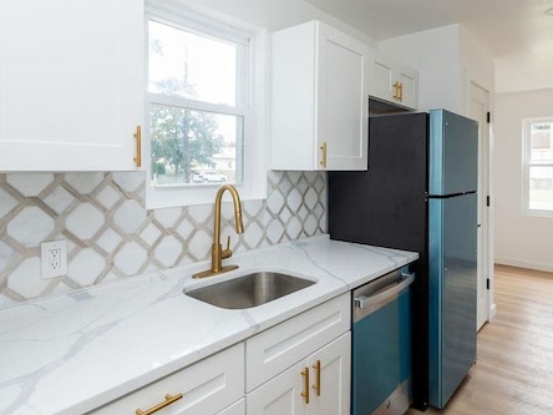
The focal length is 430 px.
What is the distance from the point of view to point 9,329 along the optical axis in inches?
49.1

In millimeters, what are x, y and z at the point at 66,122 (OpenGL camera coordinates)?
(-555, 223, -1166)

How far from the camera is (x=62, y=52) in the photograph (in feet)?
3.79

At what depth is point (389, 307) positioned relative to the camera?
2.02 meters

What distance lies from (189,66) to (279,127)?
53cm

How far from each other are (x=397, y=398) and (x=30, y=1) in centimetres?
217

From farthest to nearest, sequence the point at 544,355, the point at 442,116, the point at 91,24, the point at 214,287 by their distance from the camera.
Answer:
1. the point at 544,355
2. the point at 442,116
3. the point at 214,287
4. the point at 91,24

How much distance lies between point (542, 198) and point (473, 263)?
3603 mm

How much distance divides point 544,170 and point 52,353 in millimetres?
6012

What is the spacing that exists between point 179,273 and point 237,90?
100cm

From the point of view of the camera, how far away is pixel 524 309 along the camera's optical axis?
4.03 metres

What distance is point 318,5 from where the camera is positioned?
2615mm

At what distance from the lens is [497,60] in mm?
3921

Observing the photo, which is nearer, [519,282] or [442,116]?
[442,116]

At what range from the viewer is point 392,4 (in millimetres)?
2629

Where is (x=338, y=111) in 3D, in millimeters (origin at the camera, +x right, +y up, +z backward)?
(318, 490, -2223)

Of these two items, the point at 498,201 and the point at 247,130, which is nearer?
the point at 247,130

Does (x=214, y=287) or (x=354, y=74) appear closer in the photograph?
(x=214, y=287)

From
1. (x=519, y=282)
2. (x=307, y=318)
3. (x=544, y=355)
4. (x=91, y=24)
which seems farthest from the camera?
(x=519, y=282)

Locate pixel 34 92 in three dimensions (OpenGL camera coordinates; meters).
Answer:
(-0.60, 0.29, -1.11)

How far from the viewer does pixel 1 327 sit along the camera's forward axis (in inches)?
50.0

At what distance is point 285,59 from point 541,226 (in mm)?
4823

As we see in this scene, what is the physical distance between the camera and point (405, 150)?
2.31m
